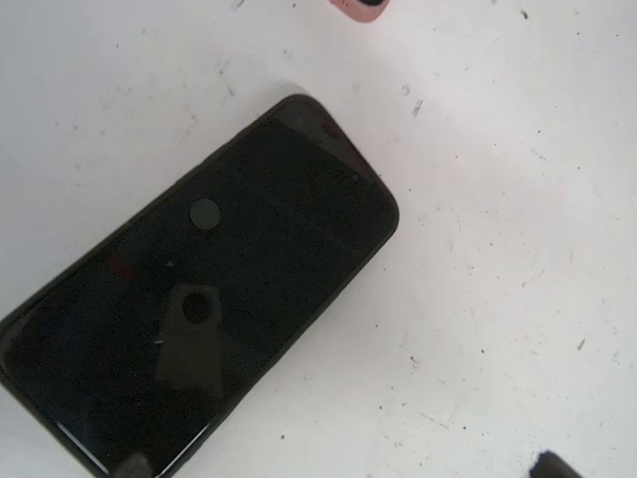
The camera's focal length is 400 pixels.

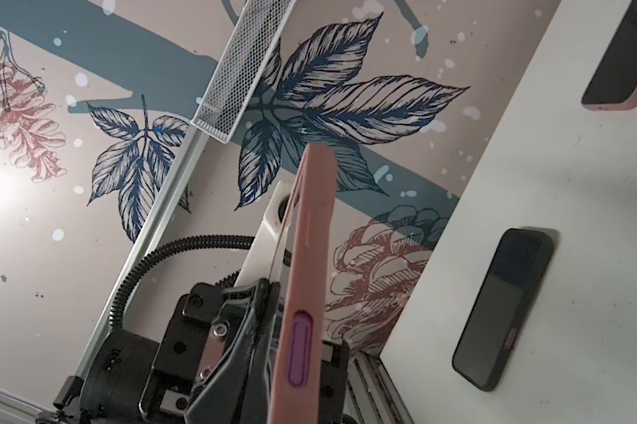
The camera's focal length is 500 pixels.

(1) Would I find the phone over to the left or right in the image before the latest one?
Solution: left
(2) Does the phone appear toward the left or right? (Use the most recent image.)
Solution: right
